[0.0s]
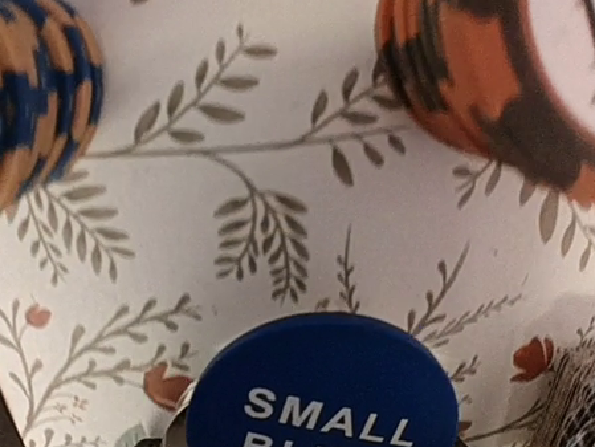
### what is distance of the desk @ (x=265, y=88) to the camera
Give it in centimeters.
7.4

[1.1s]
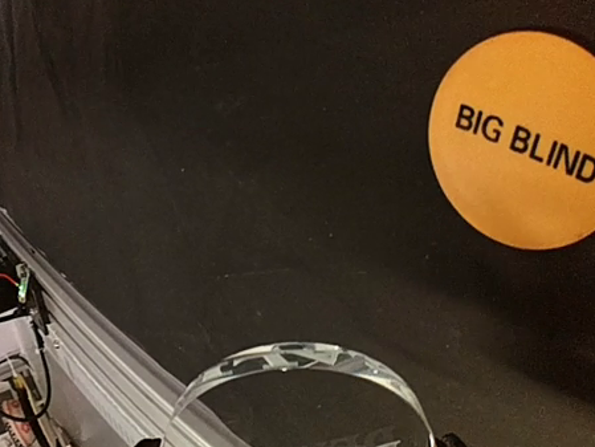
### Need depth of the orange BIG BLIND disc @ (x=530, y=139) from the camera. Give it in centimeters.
8.8

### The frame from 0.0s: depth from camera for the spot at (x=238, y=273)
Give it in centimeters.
8.2

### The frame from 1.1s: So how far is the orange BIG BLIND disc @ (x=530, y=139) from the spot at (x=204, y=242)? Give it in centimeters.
13.3

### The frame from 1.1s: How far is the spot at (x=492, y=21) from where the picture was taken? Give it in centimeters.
8.6

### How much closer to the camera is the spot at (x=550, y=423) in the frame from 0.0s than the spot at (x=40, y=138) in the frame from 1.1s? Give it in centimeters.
21.3

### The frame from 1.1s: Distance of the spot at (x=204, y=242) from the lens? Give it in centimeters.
18.3

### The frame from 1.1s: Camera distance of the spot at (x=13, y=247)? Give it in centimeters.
45.4

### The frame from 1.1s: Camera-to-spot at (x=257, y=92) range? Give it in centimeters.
13.9

